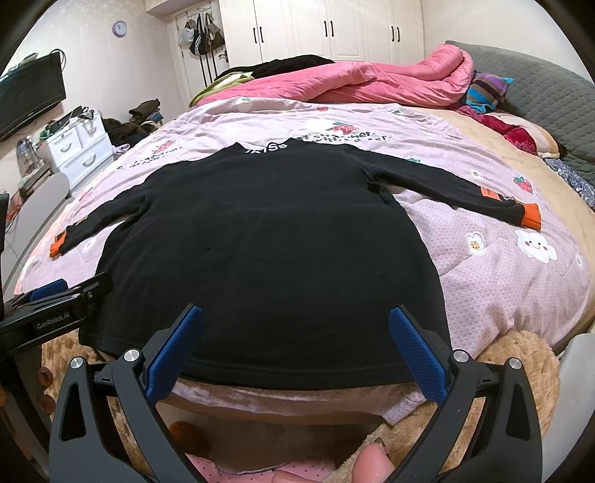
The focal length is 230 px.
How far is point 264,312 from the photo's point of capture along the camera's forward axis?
0.190 meters

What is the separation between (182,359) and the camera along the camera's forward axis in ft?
0.264

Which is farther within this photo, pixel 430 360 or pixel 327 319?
pixel 327 319

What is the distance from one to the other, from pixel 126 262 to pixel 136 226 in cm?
7.2

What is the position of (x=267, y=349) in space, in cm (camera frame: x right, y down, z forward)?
(-2.3, 8.6, 17.0)

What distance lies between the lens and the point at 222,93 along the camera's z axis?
3.016 ft

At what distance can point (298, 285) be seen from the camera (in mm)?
204

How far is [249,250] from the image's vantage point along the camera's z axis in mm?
242

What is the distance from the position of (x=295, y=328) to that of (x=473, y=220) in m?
0.251

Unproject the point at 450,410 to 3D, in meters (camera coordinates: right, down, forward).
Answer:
(0.044, 0.047, 0.040)

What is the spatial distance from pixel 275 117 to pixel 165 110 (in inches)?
108.95

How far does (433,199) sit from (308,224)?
0.629 feet

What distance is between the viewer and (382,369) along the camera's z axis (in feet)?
0.498

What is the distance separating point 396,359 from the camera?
15.3 centimetres

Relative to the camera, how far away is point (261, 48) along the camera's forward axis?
1892 millimetres

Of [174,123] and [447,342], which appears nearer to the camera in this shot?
[447,342]

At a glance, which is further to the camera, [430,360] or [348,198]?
[348,198]
